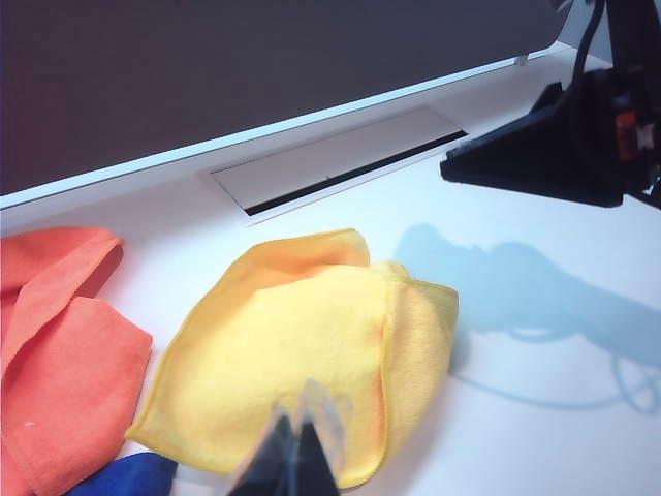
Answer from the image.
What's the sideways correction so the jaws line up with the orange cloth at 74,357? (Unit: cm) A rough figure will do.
left: 18
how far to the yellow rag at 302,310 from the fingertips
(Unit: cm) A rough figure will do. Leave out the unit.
25
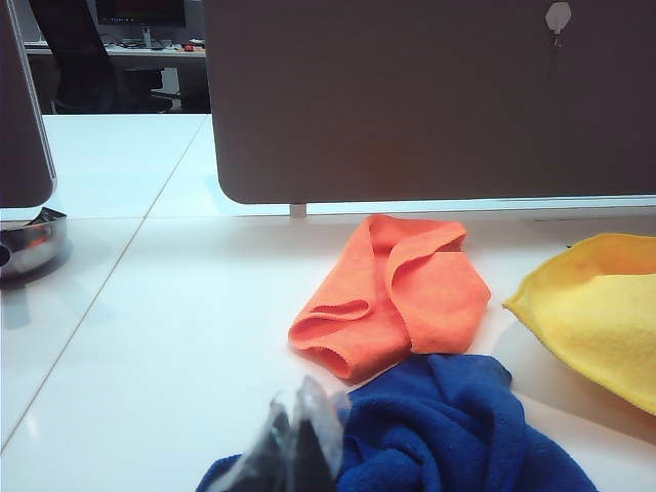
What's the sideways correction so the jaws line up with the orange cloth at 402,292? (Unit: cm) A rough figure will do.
right: 7
